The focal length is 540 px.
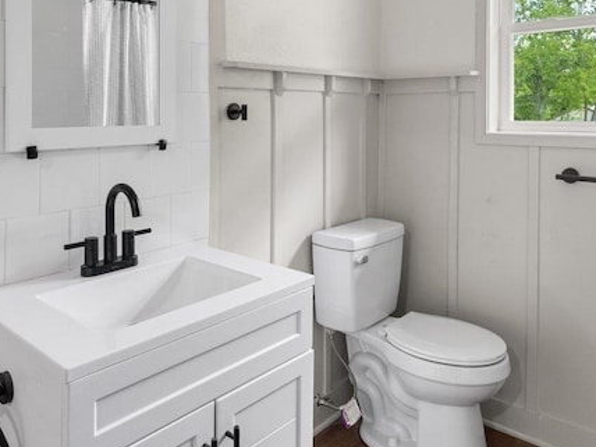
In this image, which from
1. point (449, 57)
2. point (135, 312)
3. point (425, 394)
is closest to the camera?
point (135, 312)

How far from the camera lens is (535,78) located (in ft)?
7.36

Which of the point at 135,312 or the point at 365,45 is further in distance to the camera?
the point at 365,45

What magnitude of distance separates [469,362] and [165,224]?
1.10 m

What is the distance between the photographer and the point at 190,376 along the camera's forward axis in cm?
109

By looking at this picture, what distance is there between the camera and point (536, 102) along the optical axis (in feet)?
7.36

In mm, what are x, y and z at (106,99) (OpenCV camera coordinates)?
(-504, -326, 1401)

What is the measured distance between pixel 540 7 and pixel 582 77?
0.33 m

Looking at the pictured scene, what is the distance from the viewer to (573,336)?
210 cm

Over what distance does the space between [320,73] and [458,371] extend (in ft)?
3.85

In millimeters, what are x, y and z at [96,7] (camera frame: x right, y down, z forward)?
(-514, -552, 1354)

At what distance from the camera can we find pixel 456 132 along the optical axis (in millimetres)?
2301

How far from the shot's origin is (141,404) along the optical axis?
1.00 m

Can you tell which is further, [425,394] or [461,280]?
[461,280]

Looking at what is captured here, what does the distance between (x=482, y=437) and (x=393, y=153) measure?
3.99 feet

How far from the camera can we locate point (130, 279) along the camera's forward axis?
1389 millimetres

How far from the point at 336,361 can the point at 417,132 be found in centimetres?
105

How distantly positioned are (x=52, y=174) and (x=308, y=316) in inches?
28.8

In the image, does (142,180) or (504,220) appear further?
(504,220)

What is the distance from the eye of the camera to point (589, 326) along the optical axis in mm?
2063

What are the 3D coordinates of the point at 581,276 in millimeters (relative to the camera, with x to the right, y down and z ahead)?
(1043, 195, 2064)

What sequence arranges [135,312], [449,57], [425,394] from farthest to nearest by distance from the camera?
1. [449,57]
2. [425,394]
3. [135,312]

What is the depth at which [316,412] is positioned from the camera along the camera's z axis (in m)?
2.24
